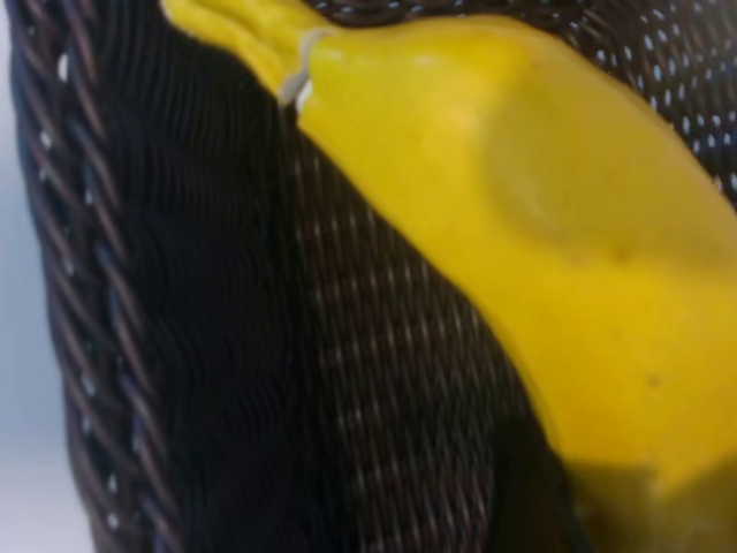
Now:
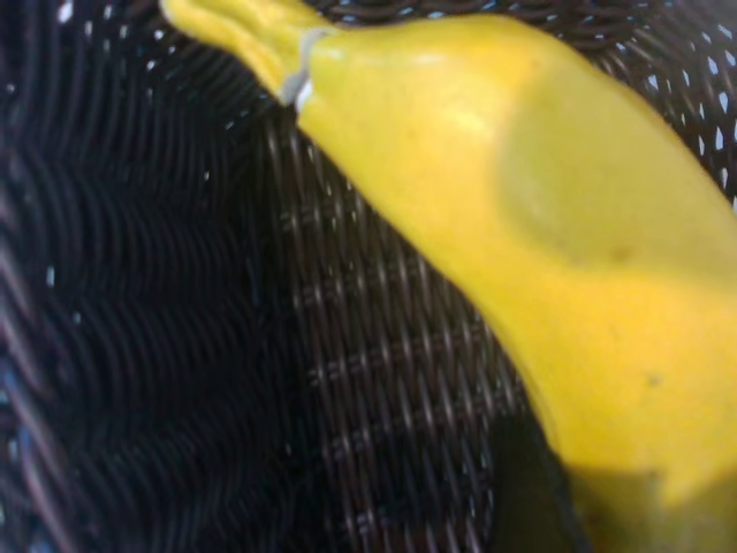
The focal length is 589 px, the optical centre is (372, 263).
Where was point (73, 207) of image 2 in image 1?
[141, 146]
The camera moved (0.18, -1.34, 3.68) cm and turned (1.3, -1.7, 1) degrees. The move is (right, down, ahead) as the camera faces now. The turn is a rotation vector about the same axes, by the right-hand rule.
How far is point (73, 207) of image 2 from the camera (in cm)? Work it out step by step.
In image 1: (141, 146)
Lens distortion: small
With the camera's turn undone = (141, 146) rotated by (-1.3, 1.7, -1) degrees = (160, 165)
Shift in x = 160 − 73 = 87 px
Pixels from centre = 160 − 372 = -212 px
Depth = (focal length × move right − pixels from centre × move ahead) / shift = (589 × 0.18 − (-212) × 3.68) / 87 = (106.02 − (-780.16)) / 87 = 886.18 / 87 = 10.2 cm
